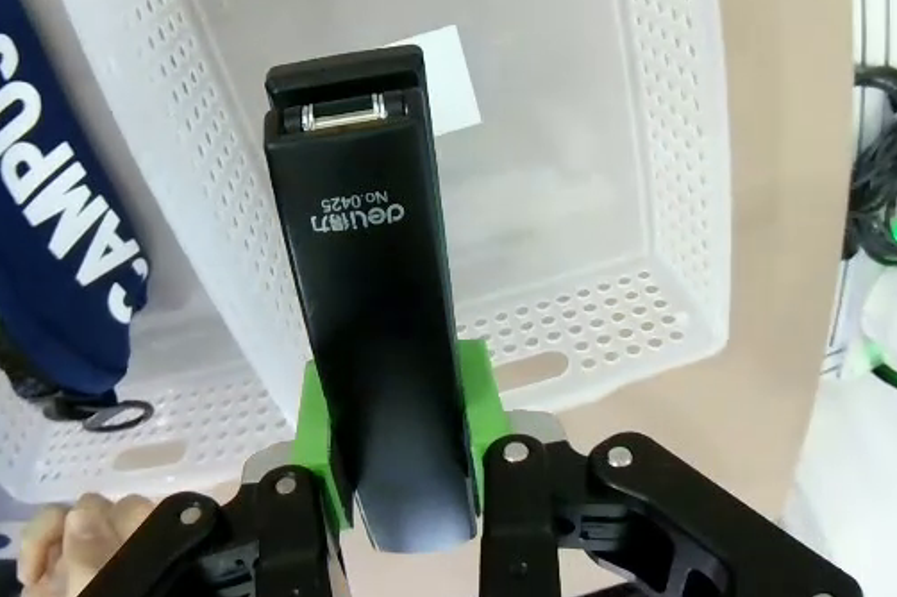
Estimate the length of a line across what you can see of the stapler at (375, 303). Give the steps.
Physical span: about 2.6 cm
Edges: (304, 312), (451, 294)
Apparent span = sqrt((451 - 304)^2 + (312 - 294)^2) = 148 px
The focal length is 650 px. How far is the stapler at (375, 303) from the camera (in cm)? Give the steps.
Depth = focal length * physical span / apparent span = 650 * 2.6 / 148 = 11.4 cm
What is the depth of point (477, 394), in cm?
12.5
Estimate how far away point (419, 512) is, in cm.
13.3
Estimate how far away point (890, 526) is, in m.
1.093
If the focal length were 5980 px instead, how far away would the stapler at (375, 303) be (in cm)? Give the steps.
Depth = focal length * physical span / apparent span = 5980 * 2.6 / 148 = 105.1 cm
